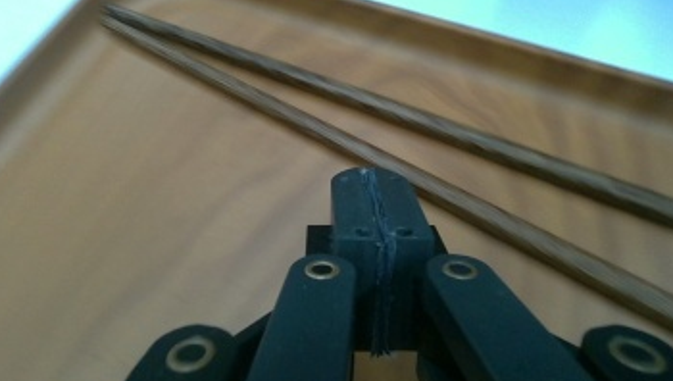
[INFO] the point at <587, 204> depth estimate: 4.7 in
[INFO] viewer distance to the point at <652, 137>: 5.0 in
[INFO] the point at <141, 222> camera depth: 4.9 in
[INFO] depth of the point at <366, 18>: 5.7 in
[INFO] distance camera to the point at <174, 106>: 5.5 in
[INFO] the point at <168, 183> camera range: 5.1 in
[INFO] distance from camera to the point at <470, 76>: 5.5 in
